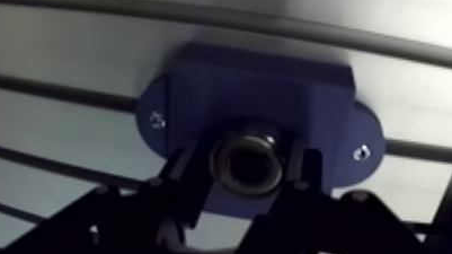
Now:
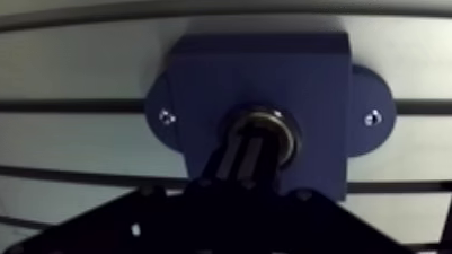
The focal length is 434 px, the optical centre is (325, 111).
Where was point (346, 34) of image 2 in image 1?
[350, 68]
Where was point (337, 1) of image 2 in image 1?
[346, 35]
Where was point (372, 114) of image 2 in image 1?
[361, 149]
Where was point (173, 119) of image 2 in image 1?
[163, 123]
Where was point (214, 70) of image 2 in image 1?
[220, 84]
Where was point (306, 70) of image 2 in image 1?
[311, 99]
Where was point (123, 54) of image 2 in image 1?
[124, 50]
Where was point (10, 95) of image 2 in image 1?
out of view
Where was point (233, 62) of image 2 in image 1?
[241, 79]
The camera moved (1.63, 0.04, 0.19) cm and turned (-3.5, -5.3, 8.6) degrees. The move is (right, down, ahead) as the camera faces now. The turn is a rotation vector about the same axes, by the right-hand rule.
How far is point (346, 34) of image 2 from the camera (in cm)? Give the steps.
In image 1: (350, 68)
Lens distortion: small
Without the rotation = (350, 68) rotated by (3.5, 5.3, -8.6) degrees = (382, 34)
Parallax in x = 382 - 346 = 36 px
Pixels from centre = 382 - 325 = 57 px
Depth = (focal length × move right - pixels from centre × move ahead) / parallax = (434 × 1.63 - 57 × 0.19) / 36 = (707.42 - 10.83) / 36 = 696.59 / 36 = 19.3 cm
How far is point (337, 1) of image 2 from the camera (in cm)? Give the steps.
In image 1: (346, 35)
Lens distortion: small
Without the rotation = (346, 35) rotated by (3.5, 5.3, -8.6) degrees = (373, 1)
Parallax in x = 373 - 337 = 36 px
Pixels from centre = 373 - 325 = 48 px
Depth = (focal length × move right - pixels from centre × move ahead) / parallax = (434 × 1.63 - 48 × 0.19) / 36 = (707.42 - 9.12) / 36 = 698.3 / 36 = 19.4 cm
